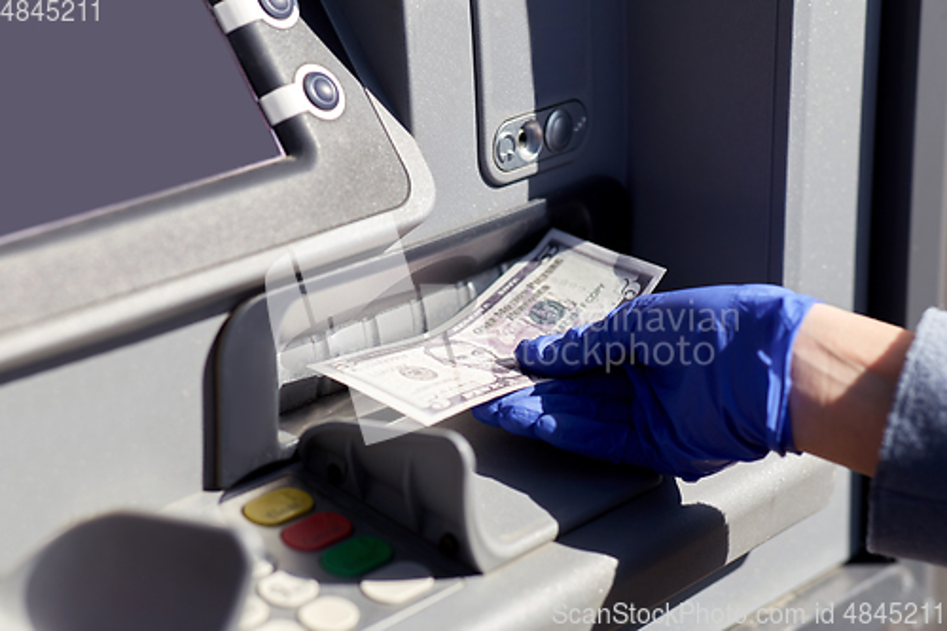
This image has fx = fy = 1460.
How long would the us dollar bill be if I held it up to a ruler in m? -> 0.151 meters
I'm trying to tell which is farther from the camera, the atm keypad or the us dollar bill. -> the us dollar bill
Can you tell how far the blue medical glove is from the camera in m? -> 0.662 meters
What would you say the width of the blue medical glove is in m? -> 0.084 meters
